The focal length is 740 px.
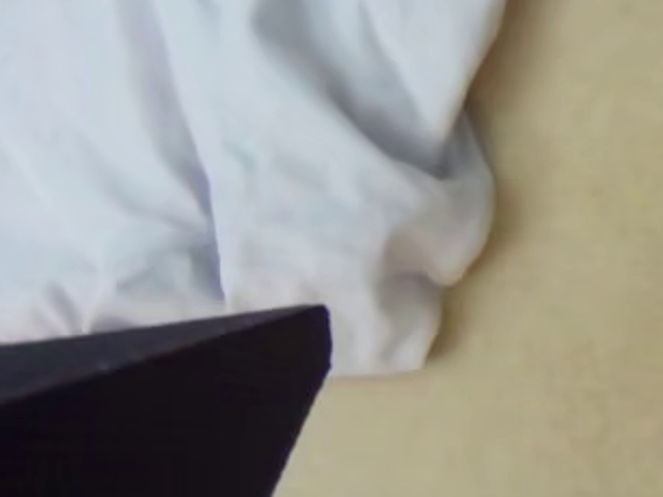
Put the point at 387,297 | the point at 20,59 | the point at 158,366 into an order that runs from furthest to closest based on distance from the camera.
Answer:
the point at 20,59 > the point at 387,297 > the point at 158,366

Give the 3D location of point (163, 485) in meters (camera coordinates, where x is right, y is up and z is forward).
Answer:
(-0.019, -0.025, 0.076)

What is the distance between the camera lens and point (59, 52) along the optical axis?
332 mm

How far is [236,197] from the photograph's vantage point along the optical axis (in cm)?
24.3

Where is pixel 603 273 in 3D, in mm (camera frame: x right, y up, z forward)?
(91, -9, 240)

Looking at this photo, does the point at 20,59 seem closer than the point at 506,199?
No

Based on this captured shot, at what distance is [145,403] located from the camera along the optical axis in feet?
0.24

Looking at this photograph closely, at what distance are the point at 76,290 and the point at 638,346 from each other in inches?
9.26

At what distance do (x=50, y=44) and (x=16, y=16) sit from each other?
35 mm

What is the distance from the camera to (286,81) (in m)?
0.24

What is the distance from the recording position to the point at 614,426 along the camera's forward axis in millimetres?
238

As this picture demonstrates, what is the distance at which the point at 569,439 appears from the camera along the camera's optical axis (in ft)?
0.80

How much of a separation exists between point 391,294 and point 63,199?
0.17 metres

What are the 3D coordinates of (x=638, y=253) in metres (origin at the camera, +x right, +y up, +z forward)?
(0.103, -0.003, 0.236)

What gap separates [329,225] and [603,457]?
0.401ft

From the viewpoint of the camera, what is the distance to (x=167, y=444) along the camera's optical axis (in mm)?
77

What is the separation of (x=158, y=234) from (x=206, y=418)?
0.22m

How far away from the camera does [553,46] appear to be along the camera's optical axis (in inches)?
9.75

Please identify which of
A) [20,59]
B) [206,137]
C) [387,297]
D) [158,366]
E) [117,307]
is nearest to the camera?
[158,366]

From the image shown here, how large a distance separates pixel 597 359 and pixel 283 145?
126 millimetres

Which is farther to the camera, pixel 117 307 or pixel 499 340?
pixel 117 307

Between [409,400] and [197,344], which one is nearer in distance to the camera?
[197,344]

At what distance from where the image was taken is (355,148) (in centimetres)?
22.9
